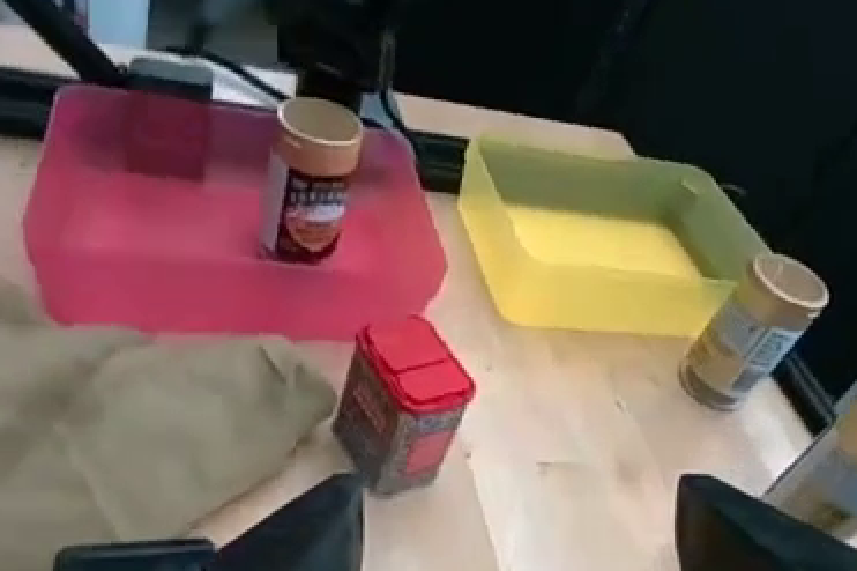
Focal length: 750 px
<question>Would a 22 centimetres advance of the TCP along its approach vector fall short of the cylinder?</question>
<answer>Yes</answer>
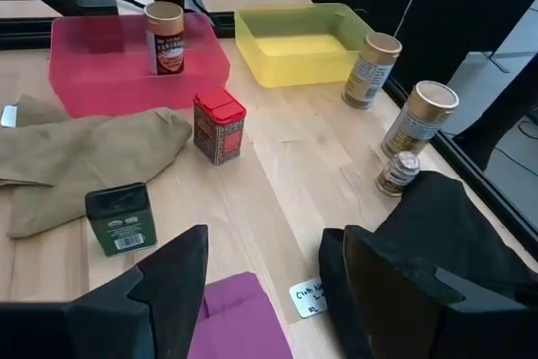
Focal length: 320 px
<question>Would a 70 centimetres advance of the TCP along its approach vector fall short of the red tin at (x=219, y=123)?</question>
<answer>No</answer>
